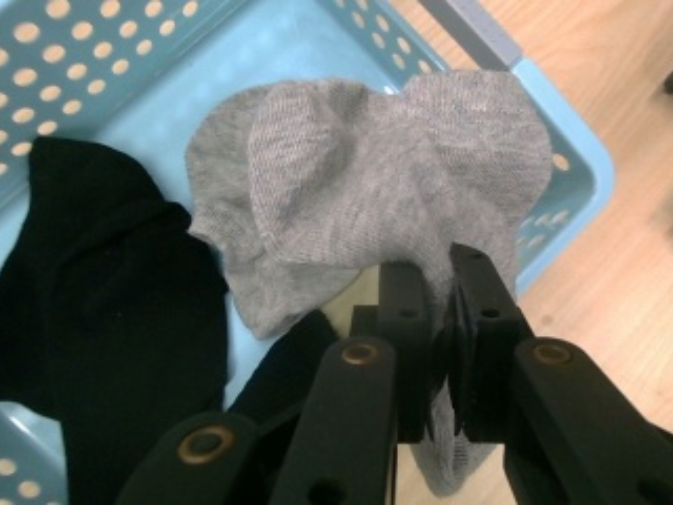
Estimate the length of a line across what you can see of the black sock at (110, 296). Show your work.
Actual span ≈ 12.0 cm
Edge pixels: (21, 403), (183, 209)
Apparent span = √((183 - 21)² + (403 - 209)²) = 253 px
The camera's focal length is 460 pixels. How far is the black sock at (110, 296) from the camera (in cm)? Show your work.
Depth = focal length × actual span / apparent span = 460 × 12.0 / 253 = 21.8 cm
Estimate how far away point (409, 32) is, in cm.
21.4
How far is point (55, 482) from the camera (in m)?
0.22
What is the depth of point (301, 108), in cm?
9.7
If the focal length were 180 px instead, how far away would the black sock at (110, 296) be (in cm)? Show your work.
Depth = focal length × actual span / apparent span = 180 × 12.0 / 253 = 8.5 cm
